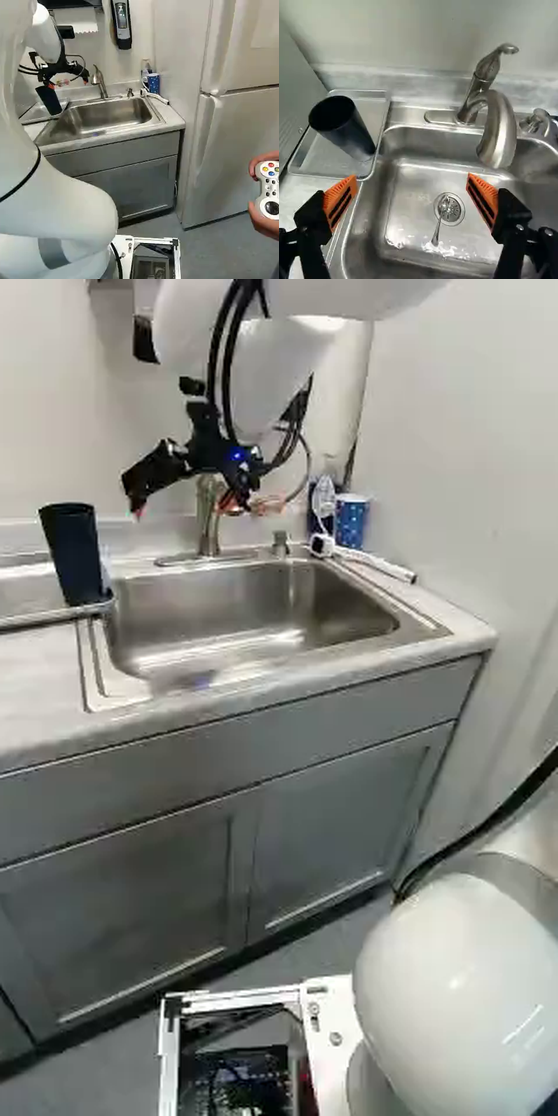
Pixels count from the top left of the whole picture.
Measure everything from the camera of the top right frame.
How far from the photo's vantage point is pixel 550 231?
0.334ft

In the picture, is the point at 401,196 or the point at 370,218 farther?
the point at 401,196

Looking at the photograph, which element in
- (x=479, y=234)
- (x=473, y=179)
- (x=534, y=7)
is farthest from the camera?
(x=479, y=234)

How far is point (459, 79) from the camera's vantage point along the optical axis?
1.438ft

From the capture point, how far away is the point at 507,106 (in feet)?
0.708

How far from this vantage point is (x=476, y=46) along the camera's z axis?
380 millimetres

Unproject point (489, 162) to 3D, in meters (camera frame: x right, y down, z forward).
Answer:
(0.101, 0.033, 0.204)

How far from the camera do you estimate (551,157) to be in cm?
41.4

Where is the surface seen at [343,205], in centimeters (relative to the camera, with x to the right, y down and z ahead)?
(-8.0, 7.0, 14.0)

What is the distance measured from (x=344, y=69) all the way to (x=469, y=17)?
0.383 m

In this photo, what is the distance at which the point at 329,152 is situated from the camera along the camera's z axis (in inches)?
15.53

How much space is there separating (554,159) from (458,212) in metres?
0.338

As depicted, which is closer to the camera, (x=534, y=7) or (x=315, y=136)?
(x=534, y=7)

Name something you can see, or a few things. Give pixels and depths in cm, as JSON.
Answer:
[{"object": "faucet", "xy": [498, 134], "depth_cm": 20.2}, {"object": "cup", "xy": [350, 131], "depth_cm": 25.7}, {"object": "shallow metal tray", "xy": [321, 158], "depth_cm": 38.4}, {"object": "steel sink", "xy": [407, 186], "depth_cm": 55.2}, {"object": "spoon", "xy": [437, 229], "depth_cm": 48.3}]

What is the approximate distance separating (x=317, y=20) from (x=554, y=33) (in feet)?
1.931

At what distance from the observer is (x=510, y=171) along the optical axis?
1.856 ft

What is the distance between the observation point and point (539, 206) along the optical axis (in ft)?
1.465

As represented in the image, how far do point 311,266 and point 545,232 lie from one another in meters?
0.160
